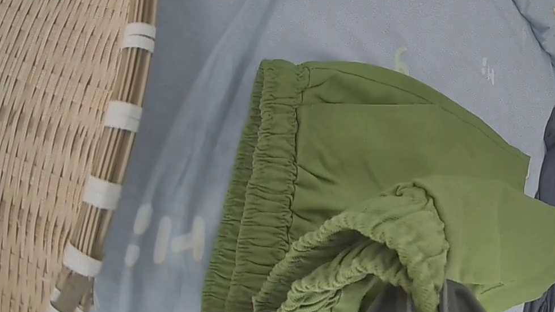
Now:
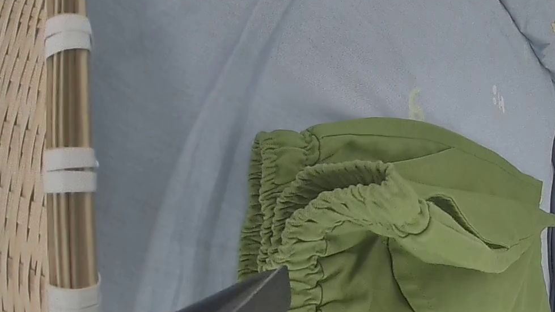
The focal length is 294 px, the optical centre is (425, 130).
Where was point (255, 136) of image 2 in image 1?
[260, 64]
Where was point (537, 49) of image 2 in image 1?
[537, 32]
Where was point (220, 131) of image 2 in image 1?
[234, 56]
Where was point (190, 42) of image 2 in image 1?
out of view
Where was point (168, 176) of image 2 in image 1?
[191, 83]
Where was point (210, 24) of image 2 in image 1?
out of view
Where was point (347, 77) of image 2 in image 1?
[341, 29]
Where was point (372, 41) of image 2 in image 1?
[365, 3]
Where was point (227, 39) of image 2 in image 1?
out of view
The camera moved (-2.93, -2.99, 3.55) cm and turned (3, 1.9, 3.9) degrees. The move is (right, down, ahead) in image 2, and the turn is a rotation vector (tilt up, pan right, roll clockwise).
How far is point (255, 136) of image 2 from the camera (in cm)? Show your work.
In image 1: (260, 64)
Lens distortion: too large to triangulate
Depth by eye ≈ 13.3 cm
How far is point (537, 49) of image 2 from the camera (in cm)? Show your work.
In image 1: (537, 32)
Lens distortion: too large to triangulate
Depth by eye ≈ 66.2 cm
